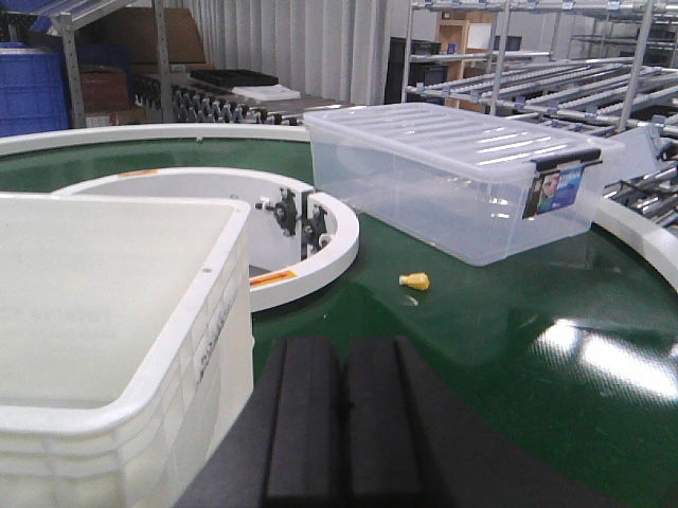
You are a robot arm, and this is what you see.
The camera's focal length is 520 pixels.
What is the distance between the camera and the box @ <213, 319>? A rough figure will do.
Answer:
About 0.35 m.
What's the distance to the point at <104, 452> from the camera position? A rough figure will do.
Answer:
Approximately 0.22 m.
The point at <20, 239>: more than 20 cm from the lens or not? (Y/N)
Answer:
Y
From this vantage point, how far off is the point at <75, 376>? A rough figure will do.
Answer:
Around 0.54 m.
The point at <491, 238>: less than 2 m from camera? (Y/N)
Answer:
Y
